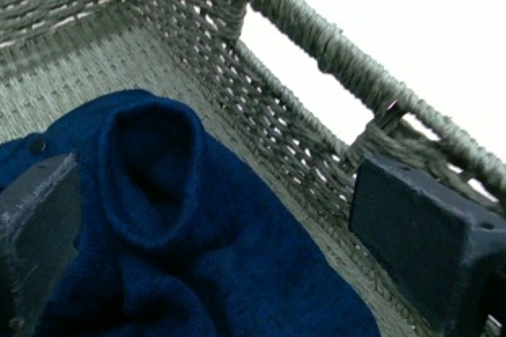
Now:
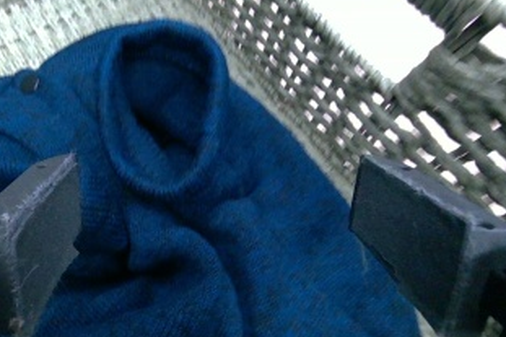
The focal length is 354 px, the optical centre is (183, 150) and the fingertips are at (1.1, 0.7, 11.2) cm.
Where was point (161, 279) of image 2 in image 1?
[151, 323]
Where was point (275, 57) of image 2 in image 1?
[253, 119]
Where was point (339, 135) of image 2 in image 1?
[311, 188]
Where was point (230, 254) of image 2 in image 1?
[211, 299]
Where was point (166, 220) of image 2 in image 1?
[154, 270]
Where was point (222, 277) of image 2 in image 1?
[203, 321]
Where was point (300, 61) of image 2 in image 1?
[272, 124]
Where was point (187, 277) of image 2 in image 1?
[173, 321]
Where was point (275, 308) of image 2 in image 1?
out of view
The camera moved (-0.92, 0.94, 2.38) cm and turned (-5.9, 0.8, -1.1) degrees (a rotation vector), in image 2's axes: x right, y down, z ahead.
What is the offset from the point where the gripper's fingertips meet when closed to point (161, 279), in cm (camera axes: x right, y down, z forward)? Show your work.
In image 1: (151, 323)
Lens distortion: small
Corrected for the turn = (151, 323) rotated by (5.9, -0.8, 1.1) degrees = (145, 279)
Parallax in x = 145 - 161 = -16 px
Pixels from centre = 145 - 183 = -38 px
Depth = (focal length * move right - pixels from centre * move ahead) / parallax = (354 * (-0.92) - (-38) * 2.38) / (-16) = (-325.68 - (-90.44)) / (-16) = -235.24 / (-16) = 14.7 cm
Right of the camera = (x - centre x) * depth / focal length = (161 - 183) * 14.7 / 354 = -0.9 cm
Down from the camera = (y - centre y) * depth / focal length = (279 - 150) * 14.7 / 354 = 5.4 cm
From the fingertips = (right, down, depth) - fingertips = (-0.9, 5.4, 14.7) - (1.1, 0.7, 11.2) = (-2.0, 4.7, 3.5) cm
Would the fingertips close on that exact spot? no
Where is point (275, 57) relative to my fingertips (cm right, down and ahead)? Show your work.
In image 1: (253, 119)
Lens distortion: small
Corrected for the turn = (253, 119) rotated by (5.9, -0.8, 1.1) degrees = (250, 83)
Parallax in y = 83 - 57 = 26 px
Pixels from centre = 83 - 150 = -67 px
Depth = (focal length * move down - pixels from centre * move ahead) / parallax = (354 * 0.94 - (-67) * 2.38) / 26 = (332.76 - (-159.46)) / 26 = 492.22 / 26 = 18.9 cm
Right of the camera = (x - centre x) * depth / focal length = (275 - 183) * 18.9 / 354 = 4.9 cm
Down from the camera = (y - centre y) * depth / focal length = (57 - 150) * 18.9 / 354 = -5.0 cm
From the fingertips = (right, down, depth) - fingertips = (4.9, -5.0, 18.9) - (1.1, 0.7, 11.2) = (3.8, -5.7, 7.7) cm
Would the fingertips close on that exact spot? no
